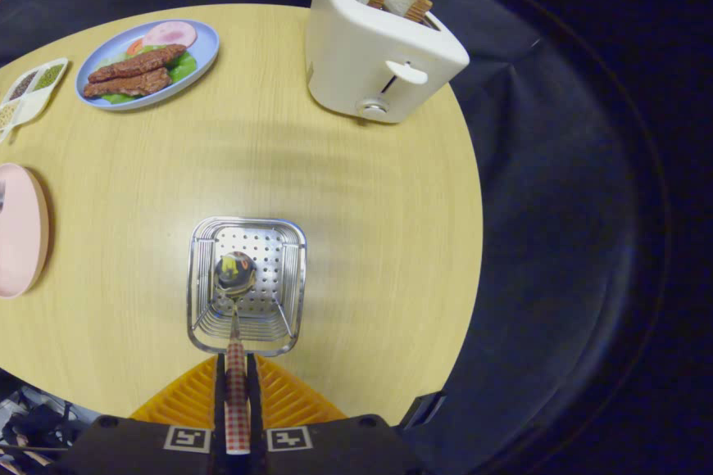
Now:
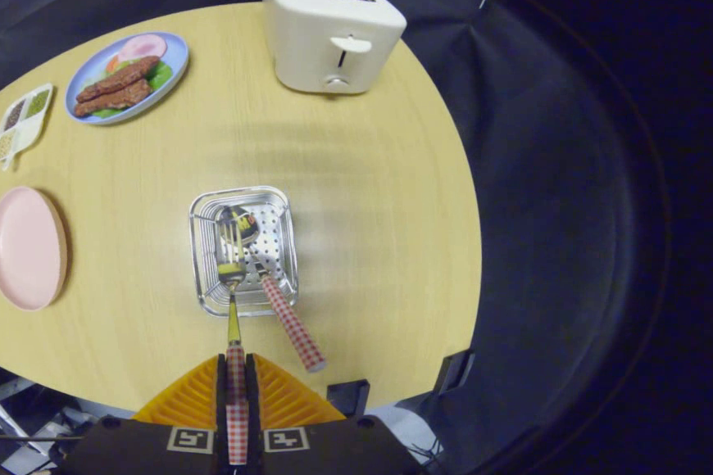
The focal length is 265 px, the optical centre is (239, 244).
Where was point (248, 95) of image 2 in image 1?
[274, 103]
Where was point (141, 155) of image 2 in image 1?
[145, 149]
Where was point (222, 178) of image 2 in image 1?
[228, 189]
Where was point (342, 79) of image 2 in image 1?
[380, 107]
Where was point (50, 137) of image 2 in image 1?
[53, 114]
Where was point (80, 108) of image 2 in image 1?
[90, 89]
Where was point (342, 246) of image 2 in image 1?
[340, 279]
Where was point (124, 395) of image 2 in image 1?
[90, 395]
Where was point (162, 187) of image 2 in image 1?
[162, 189]
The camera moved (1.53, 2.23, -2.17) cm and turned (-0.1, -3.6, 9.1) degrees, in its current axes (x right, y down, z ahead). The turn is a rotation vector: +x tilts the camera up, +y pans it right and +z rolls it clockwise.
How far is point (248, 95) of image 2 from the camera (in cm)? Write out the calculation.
Match in image 1: (274, 103)
Lens distortion: too large to triangulate
Depth by eye: about 29.0 cm
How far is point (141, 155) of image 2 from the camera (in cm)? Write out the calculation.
Match in image 1: (145, 149)
Lens distortion: too large to triangulate
Depth by eye: about 31.0 cm
